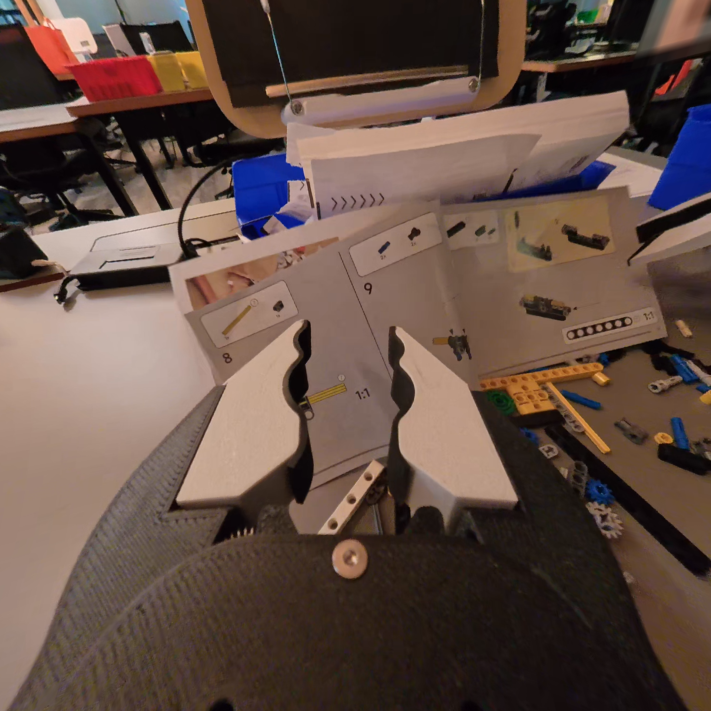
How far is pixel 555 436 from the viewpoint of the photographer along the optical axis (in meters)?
0.19

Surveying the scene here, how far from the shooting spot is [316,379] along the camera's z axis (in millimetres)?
175

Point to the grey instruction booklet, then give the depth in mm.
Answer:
(403, 307), 174 mm

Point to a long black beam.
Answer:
(635, 511)

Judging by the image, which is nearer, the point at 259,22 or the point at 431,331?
the point at 431,331

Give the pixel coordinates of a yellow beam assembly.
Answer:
(538,380)

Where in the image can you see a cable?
(182, 222)

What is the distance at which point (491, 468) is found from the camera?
0.227 ft

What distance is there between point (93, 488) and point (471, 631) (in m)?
0.24

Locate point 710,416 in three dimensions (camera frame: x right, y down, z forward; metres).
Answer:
(0.235, 0.040, 0.198)

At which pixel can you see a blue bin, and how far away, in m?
(261, 184), 0.330 m

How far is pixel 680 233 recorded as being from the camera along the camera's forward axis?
0.21 meters

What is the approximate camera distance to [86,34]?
8.951 ft

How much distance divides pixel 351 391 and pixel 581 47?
3069mm

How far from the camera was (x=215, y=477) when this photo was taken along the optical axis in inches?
2.63

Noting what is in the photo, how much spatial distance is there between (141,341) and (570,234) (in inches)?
15.14

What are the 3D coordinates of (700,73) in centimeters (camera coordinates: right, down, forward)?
(172.5, -140.9, 149.2)

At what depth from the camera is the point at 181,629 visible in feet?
0.14

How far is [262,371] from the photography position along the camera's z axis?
0.328 ft

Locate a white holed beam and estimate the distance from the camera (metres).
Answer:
[356, 496], 0.169 metres

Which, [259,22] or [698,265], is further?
[698,265]

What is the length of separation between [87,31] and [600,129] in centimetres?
459.7

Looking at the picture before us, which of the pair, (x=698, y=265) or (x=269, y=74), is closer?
(x=269, y=74)
